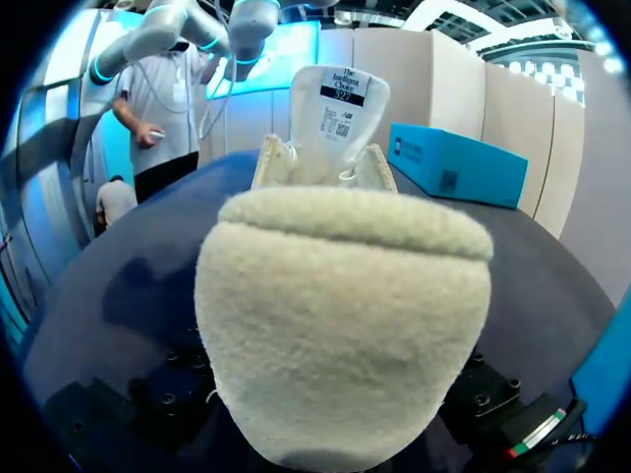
Question: What distance separates the spot at pixel <162, 357> from the camera in cm?
Answer: Approximately 11 cm

Question: If you stretched a string from the spot at pixel <162, 357> straight to the spot at pixel <434, 135>, how long would it be in cm?
Answer: Approximately 51 cm

Question: What is the depth value of the spot at pixel <270, 151> in cm?
Answer: Approximately 10 cm

Question: What depth does the camera see the spot at pixel <262, 136> at in cm?
Answer: Approximately 181 cm

Question: Can you tell me whether the spot at pixel <388, 345> or the spot at pixel <196, 218> is closer to the camera?
Answer: The spot at pixel <388, 345>

Question: Nearer to camera: the spot at pixel <434, 135>, or the spot at pixel <203, 189>?
Answer: The spot at pixel <434, 135>

Question: distance from the spot at pixel <388, 345> to the spot at pixel <203, 189> in cm?
Answer: Approximately 48 cm

